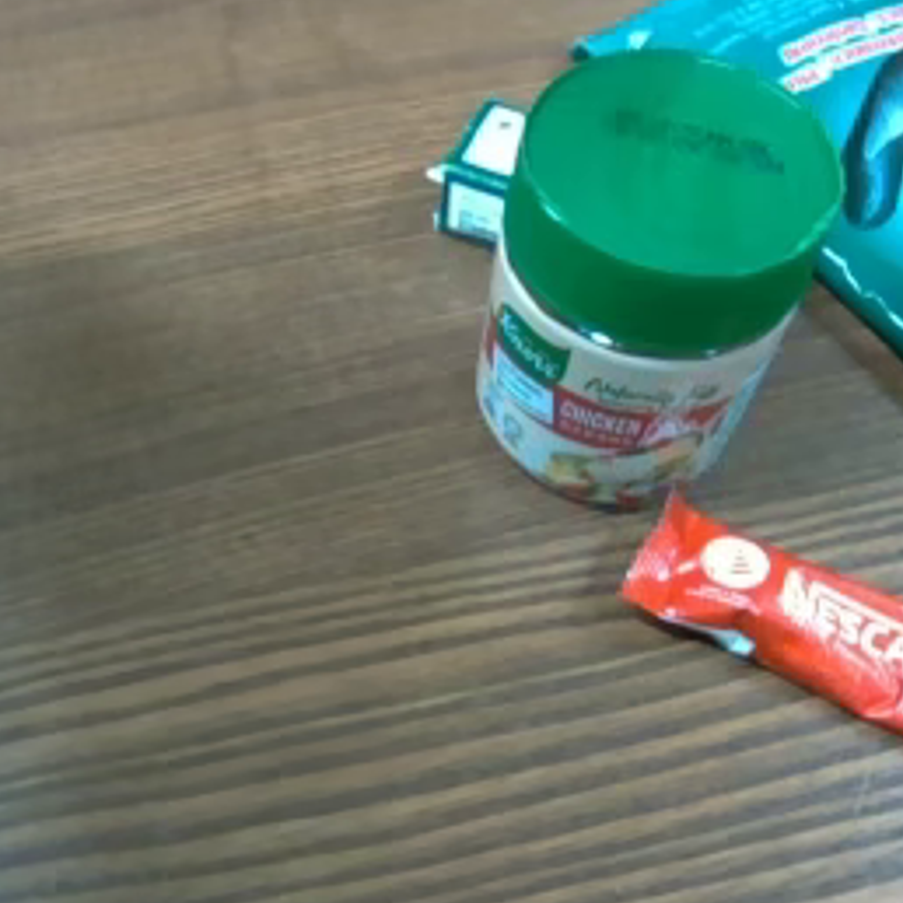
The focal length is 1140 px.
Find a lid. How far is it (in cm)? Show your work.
Pixel: (677, 187)
Edges: (518, 153), (813, 251)
Size in pixels = sqrt((813 - 518)^2 + (251 - 153)^2) = 311 px
Actual size: about 6.1 cm
Depth = focal length * actual size / size in pixels = 1140 * 6.1 / 311 = 22.4 cm
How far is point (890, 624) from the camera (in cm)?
25.5
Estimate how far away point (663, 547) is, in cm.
26.2
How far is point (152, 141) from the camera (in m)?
0.342
